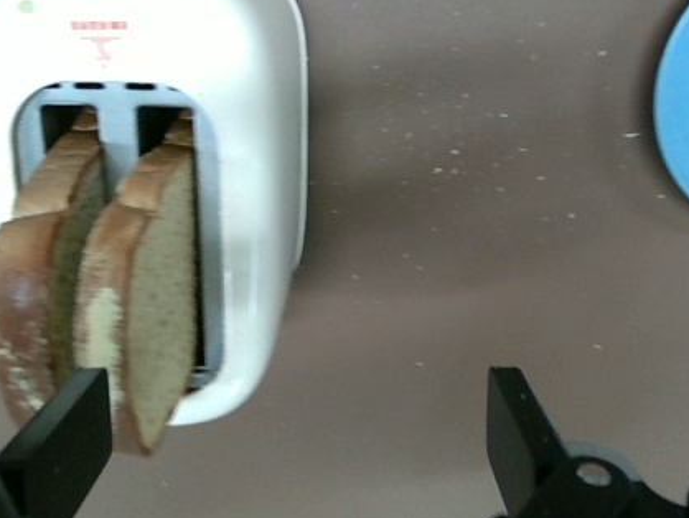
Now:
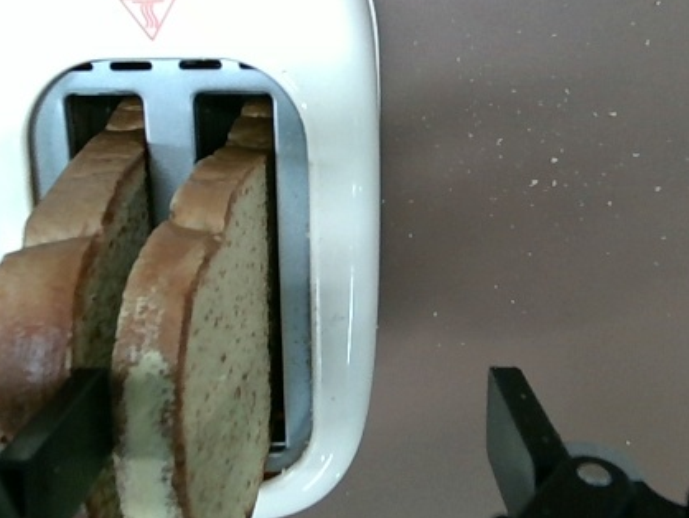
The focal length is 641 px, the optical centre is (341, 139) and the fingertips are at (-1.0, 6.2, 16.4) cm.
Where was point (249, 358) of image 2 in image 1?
[173, 300]
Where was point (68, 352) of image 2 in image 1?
[43, 288]
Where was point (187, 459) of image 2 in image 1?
[128, 360]
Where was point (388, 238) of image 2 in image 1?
[315, 213]
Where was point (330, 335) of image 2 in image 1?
[237, 287]
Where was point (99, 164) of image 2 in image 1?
[66, 158]
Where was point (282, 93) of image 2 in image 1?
[201, 109]
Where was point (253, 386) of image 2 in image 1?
[177, 321]
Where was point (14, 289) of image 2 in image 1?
[7, 246]
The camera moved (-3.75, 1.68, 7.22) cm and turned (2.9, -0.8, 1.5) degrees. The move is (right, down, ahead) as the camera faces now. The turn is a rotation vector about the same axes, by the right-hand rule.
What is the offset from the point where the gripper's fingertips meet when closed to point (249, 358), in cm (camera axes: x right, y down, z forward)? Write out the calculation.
In image 1: (173, 300)
Lens distortion: small
Corrected for the turn = (173, 300) rotated by (-2.9, 0.8, -1.5) degrees = (185, 339)
Shift in x = 185 - 249 = -64 px
Pixels from centre = 185 - 341 = -156 px
Depth = (focal length * move right - pixels from centre * move ahead) / shift = (641 * (-3.75) - (-156) * 7.22) / (-64) = (-2403.75 - (-1126.32)) / (-64) = -1277.43 / (-64) = 20.0 cm
Right of the camera = (x - centre x) * depth / focal length = (249 - 341) * 20.0 / 641 = -2.9 cm
Down from the camera = (y - centre y) * depth / focal length = (358 - 139) * 20.0 / 641 = 6.8 cm
From the fingertips = (right, down, depth) - fingertips = (-2.9, 6.8, 20.0) - (-1.0, 6.2, 16.4) = (-1.9, 0.6, 3.6) cm
Would closing now pinch that exact spot? no
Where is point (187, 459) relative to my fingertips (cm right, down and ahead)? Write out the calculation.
In image 1: (128, 360)
Lens distortion: small
Corrected for the turn = (128, 360) rotated by (-2.9, 0.8, -1.5) degrees = (140, 401)
Shift in y = 401 - 459 = -58 px
Pixels from centre = 401 - 139 = 262 px
Depth = (focal length * move down - pixels from centre * move ahead) / shift = (641 * 1.68 - 262 * 7.22) / (-58) = (1076.88 - 1891.64) / (-58) = -814.76 / (-58) = 14.0 cm
Right of the camera = (x - centre x) * depth / focal length = (187 - 341) * 14.0 / 641 = -3.4 cm
Down from the camera = (y - centre y) * depth / focal length = (459 - 139) * 14.0 / 641 = 7.0 cm
From the fingertips = (right, down, depth) - fingertips = (-3.4, 7.0, 14.0) - (-1.0, 6.2, 16.4) = (-2.4, 0.8, -2.4) cm
Would closing now pinch that exact spot? maybe
